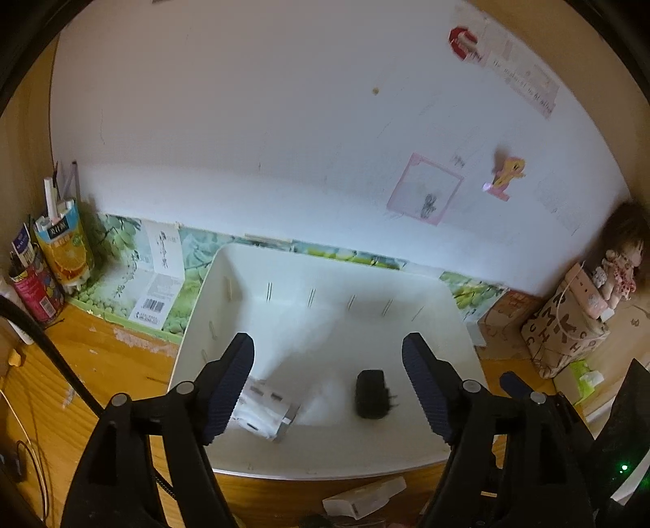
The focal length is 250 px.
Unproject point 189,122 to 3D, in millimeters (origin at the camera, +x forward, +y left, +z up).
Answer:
(196, 139, 154)

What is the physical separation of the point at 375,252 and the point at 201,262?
9.24 inches

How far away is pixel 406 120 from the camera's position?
0.203 metres

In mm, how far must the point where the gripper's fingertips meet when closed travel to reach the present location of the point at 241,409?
143

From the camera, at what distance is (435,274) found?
0.335m

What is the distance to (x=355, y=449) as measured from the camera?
22.0cm

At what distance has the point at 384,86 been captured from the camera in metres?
0.181

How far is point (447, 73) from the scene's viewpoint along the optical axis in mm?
164

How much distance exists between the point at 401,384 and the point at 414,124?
0.308 meters

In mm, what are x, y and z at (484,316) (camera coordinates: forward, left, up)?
(407, -308, -87)

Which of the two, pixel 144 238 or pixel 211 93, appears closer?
pixel 211 93

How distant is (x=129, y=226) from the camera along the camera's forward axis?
10.66 inches

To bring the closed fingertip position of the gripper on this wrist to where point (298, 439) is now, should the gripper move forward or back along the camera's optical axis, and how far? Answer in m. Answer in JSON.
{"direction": "forward", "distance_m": 0.087}

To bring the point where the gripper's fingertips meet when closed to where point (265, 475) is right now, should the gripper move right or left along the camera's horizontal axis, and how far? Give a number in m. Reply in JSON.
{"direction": "left", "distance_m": 0.041}

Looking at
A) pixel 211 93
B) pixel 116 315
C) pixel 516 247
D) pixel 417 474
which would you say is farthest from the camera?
pixel 516 247

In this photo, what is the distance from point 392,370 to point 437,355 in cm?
6.8

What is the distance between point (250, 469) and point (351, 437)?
115 mm

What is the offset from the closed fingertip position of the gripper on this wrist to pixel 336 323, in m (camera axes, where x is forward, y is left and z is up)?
(0.216, -0.016, -0.039)

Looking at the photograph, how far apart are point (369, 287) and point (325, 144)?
0.647 feet

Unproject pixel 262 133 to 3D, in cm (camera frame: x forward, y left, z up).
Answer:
(21.3, 6.1, 13.5)

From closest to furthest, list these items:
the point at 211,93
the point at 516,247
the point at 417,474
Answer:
1. the point at 211,93
2. the point at 417,474
3. the point at 516,247

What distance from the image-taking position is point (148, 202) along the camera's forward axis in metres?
0.251

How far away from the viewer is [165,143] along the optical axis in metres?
0.206

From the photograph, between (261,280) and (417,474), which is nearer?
(417,474)

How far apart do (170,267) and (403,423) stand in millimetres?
384

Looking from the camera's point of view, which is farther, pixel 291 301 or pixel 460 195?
pixel 291 301

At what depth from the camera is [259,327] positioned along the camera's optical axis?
0.312m
